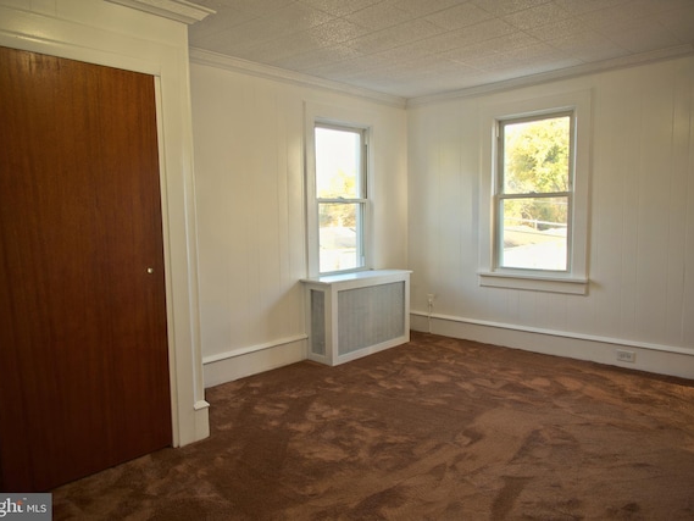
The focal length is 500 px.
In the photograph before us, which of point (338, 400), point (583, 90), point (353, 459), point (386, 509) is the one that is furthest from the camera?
point (583, 90)

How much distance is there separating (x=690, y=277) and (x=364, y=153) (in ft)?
9.83

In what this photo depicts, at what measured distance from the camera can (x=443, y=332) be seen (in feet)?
17.2

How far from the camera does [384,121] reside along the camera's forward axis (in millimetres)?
5137

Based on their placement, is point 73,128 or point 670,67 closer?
point 73,128

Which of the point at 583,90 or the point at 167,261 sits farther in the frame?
the point at 583,90

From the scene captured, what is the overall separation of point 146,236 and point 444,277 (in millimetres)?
3272

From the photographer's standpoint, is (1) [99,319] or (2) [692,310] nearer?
(1) [99,319]

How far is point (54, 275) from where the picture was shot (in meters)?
2.40

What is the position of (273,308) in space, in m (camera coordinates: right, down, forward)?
(-0.62, 0.40, 4.26)

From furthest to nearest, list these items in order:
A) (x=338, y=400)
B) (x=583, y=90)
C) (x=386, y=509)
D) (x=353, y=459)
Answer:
(x=583, y=90) > (x=338, y=400) > (x=353, y=459) > (x=386, y=509)

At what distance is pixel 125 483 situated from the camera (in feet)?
8.15

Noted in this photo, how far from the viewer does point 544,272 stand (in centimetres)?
451

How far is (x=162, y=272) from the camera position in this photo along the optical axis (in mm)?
2760

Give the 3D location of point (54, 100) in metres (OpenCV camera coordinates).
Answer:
(-1.36, -0.74, 2.36)

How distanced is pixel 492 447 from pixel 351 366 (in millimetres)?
1682

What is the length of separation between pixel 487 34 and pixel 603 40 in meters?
0.86

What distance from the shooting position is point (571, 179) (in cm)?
428

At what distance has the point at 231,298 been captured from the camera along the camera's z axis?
396cm

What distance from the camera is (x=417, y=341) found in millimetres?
5060

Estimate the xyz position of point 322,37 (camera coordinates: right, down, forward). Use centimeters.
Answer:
(-16, -150, 338)

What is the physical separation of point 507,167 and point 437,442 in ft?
9.39

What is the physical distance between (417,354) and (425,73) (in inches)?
97.5
